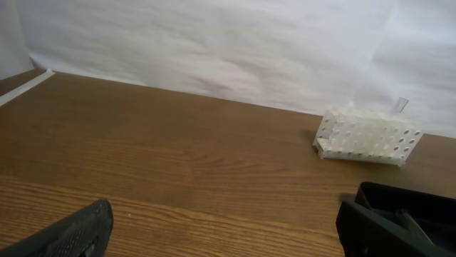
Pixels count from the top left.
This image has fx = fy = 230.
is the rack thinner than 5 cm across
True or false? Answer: False
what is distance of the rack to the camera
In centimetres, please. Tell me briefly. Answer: Measured from the camera, the rack is 44.2 cm away.
